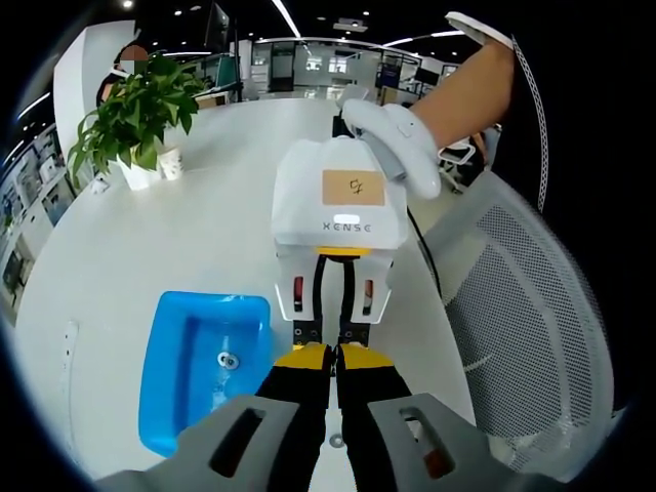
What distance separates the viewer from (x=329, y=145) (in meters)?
0.09

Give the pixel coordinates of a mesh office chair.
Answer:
(533, 309)

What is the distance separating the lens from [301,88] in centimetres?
461.3

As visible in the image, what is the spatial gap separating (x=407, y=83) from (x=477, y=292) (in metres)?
5.56

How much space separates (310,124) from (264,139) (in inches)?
9.37

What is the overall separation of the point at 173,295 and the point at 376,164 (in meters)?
0.22

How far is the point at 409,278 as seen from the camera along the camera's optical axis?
0.917 ft

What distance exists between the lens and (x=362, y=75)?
4.32m

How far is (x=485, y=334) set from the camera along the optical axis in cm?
21.2

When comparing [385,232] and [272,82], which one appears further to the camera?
[272,82]

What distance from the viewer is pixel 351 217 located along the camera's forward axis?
85mm

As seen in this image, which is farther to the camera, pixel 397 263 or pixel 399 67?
pixel 399 67

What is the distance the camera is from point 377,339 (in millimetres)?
218

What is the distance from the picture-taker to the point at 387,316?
0.24 meters

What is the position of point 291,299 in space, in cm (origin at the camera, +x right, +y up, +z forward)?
(-3.0, -3.9, 15.4)

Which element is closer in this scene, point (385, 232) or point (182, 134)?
point (385, 232)

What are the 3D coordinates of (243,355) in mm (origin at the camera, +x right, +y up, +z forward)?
(-91, -110, 188)

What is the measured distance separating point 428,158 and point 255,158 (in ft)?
1.67
